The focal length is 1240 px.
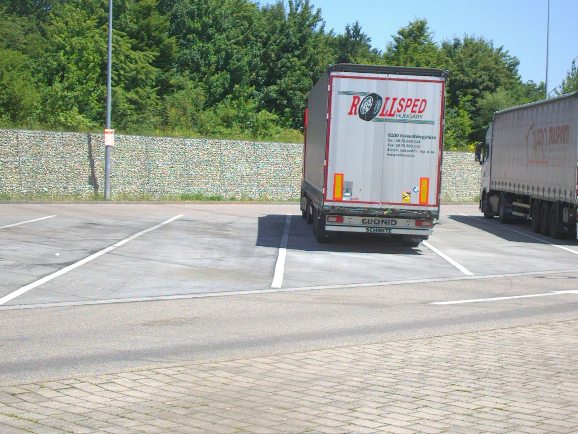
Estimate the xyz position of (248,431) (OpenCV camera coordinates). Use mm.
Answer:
(-235, 1226, 7135)

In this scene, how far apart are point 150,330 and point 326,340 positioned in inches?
79.2

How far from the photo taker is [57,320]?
45.6ft

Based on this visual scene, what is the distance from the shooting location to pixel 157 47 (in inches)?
2179

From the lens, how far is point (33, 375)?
9.62 meters

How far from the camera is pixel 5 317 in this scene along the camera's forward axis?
46.8 feet

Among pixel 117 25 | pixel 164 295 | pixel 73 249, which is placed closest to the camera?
pixel 164 295

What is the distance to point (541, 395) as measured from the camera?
8.64 m

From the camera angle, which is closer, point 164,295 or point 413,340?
point 413,340

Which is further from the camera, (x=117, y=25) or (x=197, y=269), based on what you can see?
(x=117, y=25)

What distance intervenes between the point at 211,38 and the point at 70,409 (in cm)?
5069

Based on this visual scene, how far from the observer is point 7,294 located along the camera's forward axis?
16.8 meters

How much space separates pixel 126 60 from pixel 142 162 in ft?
16.3

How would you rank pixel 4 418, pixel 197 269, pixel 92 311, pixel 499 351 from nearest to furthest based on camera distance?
pixel 4 418
pixel 499 351
pixel 92 311
pixel 197 269

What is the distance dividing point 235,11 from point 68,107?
1092 cm

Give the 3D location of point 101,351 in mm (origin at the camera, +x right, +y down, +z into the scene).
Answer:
(-1681, 1197, 11105)

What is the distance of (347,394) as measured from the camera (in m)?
8.45

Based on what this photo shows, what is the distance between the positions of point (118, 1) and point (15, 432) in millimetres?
49524

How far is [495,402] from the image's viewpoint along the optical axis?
26.7 ft

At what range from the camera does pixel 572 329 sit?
12.3m

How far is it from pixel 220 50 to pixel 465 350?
47.0m

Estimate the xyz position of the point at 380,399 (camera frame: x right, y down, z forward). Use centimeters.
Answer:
(61, 120, 820)

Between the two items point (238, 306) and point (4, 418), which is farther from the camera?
point (238, 306)
